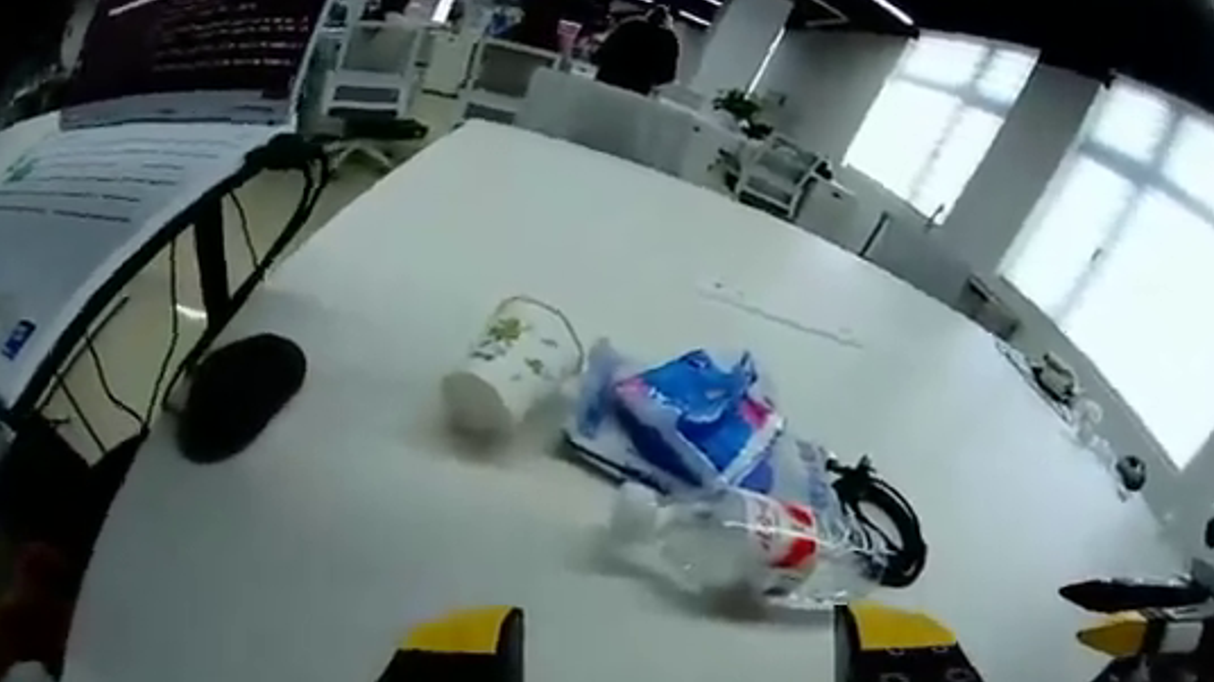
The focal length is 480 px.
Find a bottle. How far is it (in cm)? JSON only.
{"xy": [725, 538], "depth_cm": 24.8}
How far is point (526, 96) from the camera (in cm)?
92.0
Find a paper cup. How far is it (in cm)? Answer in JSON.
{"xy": [503, 365], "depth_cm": 25.8}
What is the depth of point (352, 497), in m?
0.21
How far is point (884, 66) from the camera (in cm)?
365.6
